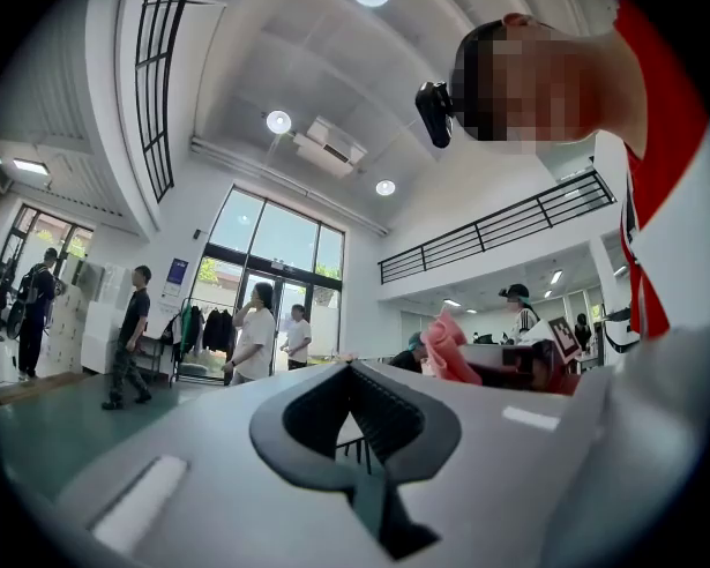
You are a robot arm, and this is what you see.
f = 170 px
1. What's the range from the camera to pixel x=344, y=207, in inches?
178.7 inches
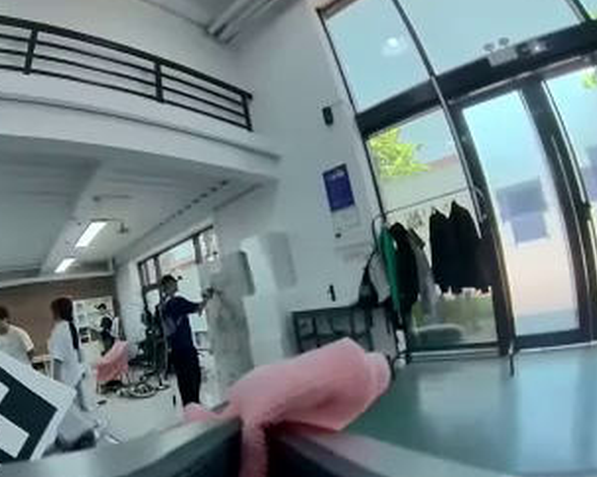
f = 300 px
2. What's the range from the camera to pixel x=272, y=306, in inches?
117.3 inches
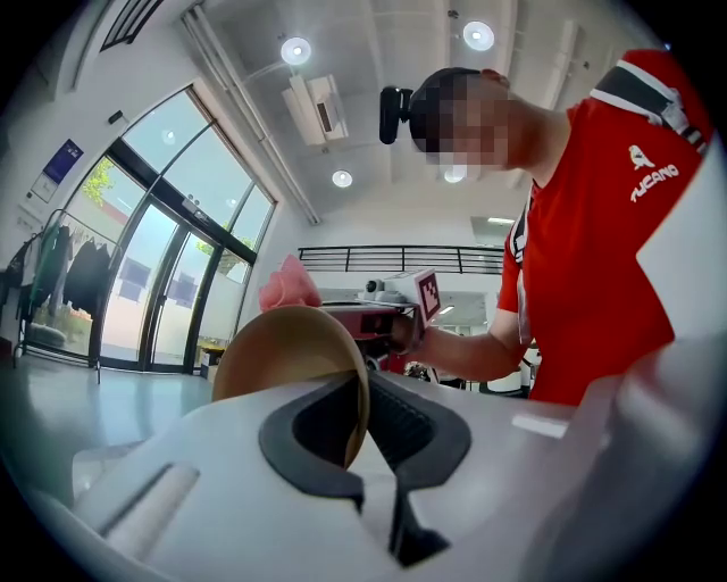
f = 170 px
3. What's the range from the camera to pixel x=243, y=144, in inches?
96.8 inches
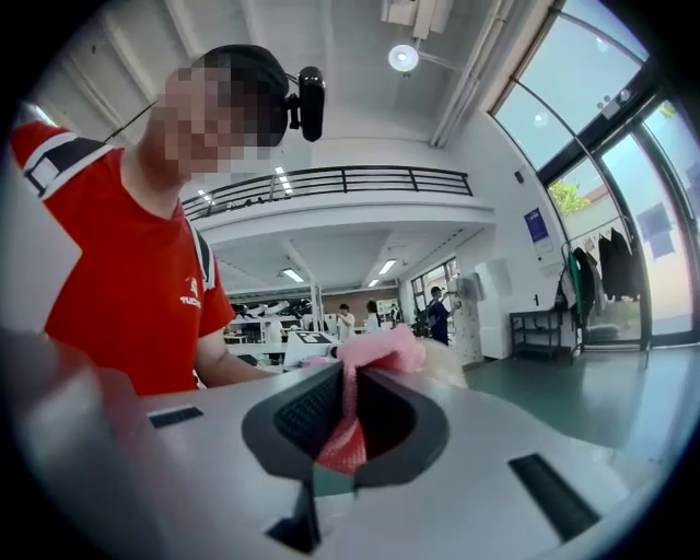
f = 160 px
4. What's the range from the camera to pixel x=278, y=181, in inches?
105.3 inches
